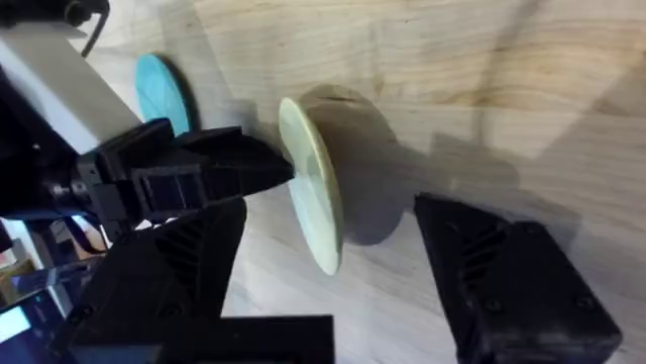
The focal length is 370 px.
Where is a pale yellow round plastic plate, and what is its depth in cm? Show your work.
Position in the image: (313, 185)
Endpoints: (288, 98), (337, 270)
Size in the image = sqrt((337 - 288)^2 + (270 - 98)^2) = 179 px
Physical size: about 10.4 cm
Distance = focal length * physical size / size in the image = 370 * 10.4 / 179 = 21.5 cm
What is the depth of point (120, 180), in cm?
24.2
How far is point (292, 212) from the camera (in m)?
0.309
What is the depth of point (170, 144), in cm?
28.8
